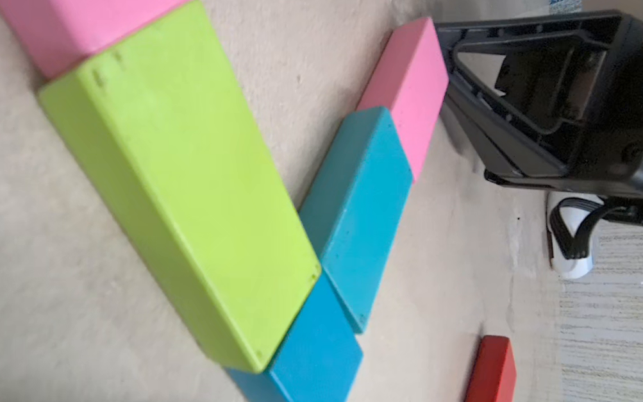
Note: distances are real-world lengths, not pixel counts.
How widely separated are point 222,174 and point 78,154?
0.077 ft

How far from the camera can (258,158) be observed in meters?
0.081

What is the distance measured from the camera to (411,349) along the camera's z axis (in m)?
0.174

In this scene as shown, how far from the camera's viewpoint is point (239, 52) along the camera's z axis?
9.9 centimetres

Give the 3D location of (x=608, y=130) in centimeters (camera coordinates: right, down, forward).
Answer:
(11.5, -2.6, 20.1)

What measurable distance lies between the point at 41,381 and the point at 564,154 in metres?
0.212

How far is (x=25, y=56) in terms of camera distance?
2.26 inches

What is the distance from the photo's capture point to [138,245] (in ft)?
0.227

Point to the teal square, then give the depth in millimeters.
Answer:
[311,380], 91 millimeters

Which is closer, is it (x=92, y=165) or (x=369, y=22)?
(x=92, y=165)

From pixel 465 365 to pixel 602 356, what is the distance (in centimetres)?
51.8

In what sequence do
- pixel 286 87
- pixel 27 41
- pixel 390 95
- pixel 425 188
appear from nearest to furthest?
pixel 27 41 → pixel 286 87 → pixel 390 95 → pixel 425 188

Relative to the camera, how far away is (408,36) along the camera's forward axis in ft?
0.548

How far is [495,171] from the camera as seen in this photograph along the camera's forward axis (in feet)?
0.794

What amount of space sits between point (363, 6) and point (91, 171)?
119 mm

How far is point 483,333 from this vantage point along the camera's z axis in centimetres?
26.0

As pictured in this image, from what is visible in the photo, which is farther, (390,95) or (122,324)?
(390,95)

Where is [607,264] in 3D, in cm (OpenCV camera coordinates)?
(37.5, 8.4, 64.5)
